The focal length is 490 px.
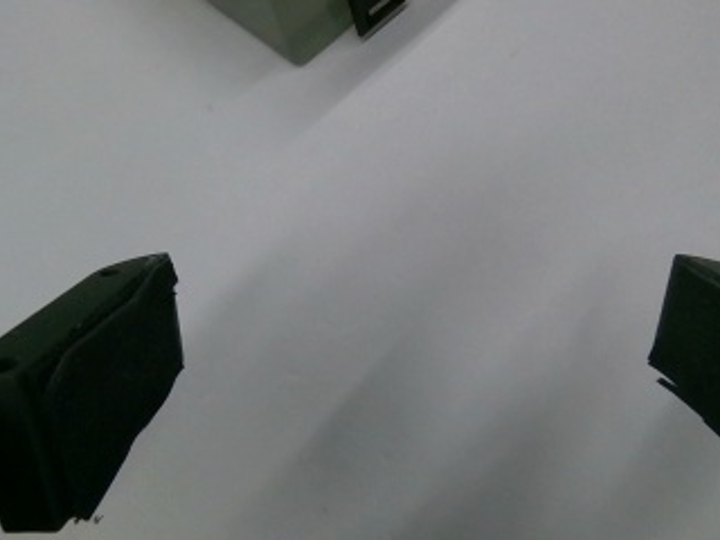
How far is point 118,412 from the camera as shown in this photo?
7.4cm

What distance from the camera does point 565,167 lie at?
14.7 centimetres

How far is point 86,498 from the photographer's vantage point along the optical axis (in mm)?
67

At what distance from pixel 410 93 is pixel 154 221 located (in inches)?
3.84

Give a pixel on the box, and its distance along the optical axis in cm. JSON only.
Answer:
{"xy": [293, 25], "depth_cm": 16.7}

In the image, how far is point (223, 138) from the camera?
0.176 m

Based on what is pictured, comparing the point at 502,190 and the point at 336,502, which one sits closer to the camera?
the point at 336,502

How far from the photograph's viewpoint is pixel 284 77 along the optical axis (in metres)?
0.182

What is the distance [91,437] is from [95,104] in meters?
0.166

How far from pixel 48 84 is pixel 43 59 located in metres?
0.016

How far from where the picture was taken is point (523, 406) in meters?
0.123

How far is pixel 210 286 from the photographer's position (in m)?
0.153

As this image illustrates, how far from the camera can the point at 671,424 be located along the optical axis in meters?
0.115

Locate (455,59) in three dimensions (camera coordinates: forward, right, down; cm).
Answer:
(17.2, 3.4, -7.5)

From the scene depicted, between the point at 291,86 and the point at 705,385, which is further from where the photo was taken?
the point at 291,86

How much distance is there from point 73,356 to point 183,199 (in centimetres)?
11.1

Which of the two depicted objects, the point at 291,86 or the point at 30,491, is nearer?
the point at 30,491

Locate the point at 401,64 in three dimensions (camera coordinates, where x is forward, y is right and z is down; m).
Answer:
(0.175, 0.015, -0.074)
